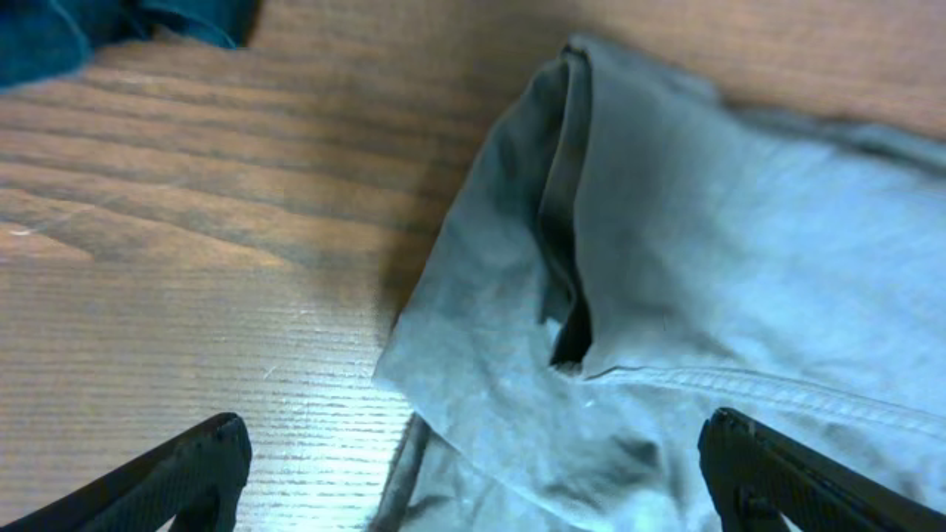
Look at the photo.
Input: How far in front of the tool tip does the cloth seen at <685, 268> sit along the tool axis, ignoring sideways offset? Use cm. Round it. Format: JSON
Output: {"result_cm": 11}
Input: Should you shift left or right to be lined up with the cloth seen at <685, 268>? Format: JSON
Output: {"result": "right"}
